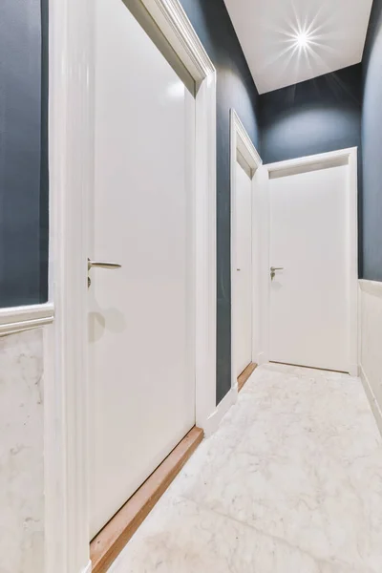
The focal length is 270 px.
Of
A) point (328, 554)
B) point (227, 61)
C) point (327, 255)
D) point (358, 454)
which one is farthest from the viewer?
point (327, 255)

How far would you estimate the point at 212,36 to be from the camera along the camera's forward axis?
1.54 m

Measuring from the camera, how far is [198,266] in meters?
1.45

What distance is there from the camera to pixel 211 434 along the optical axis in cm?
148

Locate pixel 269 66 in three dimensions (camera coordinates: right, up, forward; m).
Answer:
(0.67, 1.86, 2.28)

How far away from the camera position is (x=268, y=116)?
2.64 m

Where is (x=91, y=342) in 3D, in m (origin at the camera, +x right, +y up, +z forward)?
(-0.31, -0.17, 0.83)

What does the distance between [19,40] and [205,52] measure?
1176mm

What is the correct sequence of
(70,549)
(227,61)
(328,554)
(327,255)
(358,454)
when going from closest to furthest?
1. (70,549)
2. (328,554)
3. (358,454)
4. (227,61)
5. (327,255)

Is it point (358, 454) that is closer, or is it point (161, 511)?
point (161, 511)

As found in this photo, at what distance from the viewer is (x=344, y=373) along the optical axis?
93.9 inches

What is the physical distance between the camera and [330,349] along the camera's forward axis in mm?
2461

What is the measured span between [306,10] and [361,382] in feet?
8.96

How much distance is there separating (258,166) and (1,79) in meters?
2.38

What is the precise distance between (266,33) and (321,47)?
19.3 inches

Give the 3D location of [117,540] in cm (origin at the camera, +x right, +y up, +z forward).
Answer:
(-23, -79, 84)

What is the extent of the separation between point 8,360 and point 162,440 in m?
0.86

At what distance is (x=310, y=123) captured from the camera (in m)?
2.46

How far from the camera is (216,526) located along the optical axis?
94cm

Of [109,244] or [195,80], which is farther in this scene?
[195,80]

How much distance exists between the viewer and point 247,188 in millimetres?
2479

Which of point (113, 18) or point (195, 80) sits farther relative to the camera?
point (195, 80)

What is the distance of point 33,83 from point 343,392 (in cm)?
240
